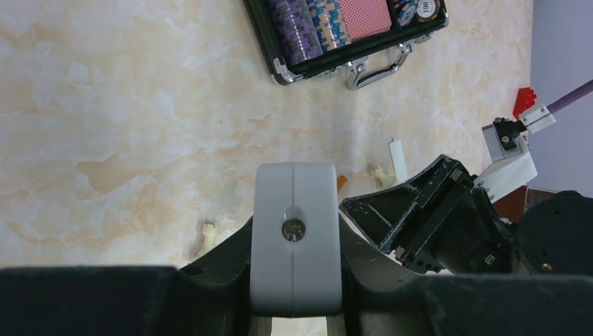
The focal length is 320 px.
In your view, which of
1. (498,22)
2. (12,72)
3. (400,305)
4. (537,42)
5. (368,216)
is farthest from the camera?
(537,42)

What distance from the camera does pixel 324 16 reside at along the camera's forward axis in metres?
0.326

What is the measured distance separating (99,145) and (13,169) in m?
0.056

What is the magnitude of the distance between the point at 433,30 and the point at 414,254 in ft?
1.049

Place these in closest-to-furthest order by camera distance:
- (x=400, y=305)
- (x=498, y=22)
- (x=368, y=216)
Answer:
(x=400, y=305)
(x=368, y=216)
(x=498, y=22)

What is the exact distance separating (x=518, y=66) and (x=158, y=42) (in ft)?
2.301

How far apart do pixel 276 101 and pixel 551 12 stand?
76.8 cm

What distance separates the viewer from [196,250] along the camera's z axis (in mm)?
297

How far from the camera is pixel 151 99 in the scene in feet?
0.908

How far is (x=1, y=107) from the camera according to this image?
22.4 cm

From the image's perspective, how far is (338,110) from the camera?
392mm

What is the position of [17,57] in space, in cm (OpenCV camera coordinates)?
(-19.8, -7.9, 22.8)

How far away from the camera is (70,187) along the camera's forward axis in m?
0.246

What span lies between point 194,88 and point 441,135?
1.275 ft

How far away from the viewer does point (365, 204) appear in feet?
1.042

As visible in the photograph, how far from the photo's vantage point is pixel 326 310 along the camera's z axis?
0.226 ft

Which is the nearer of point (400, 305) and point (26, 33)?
point (400, 305)

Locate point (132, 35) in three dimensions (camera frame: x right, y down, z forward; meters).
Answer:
(-0.137, -0.111, 0.268)

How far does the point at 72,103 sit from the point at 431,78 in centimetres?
46.4

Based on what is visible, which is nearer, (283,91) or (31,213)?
(31,213)

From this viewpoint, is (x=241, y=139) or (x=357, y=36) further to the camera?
(x=357, y=36)

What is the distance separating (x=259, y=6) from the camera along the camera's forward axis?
0.297 meters

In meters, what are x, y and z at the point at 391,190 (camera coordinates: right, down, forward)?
(0.089, 0.021, 0.301)
